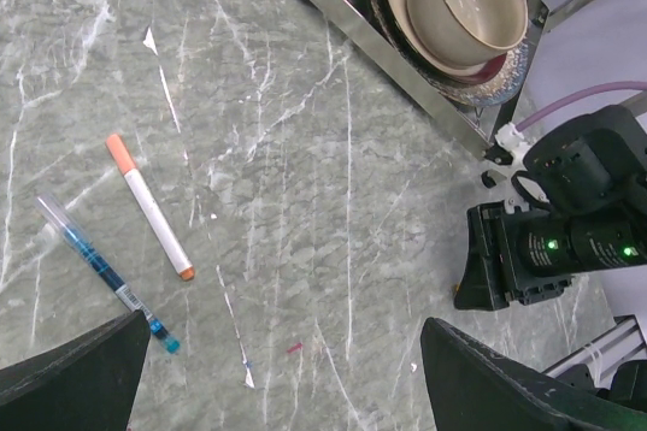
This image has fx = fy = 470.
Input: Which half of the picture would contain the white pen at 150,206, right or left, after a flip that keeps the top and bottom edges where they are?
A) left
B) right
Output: B
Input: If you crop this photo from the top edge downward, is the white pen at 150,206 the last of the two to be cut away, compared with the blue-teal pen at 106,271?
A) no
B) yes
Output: A
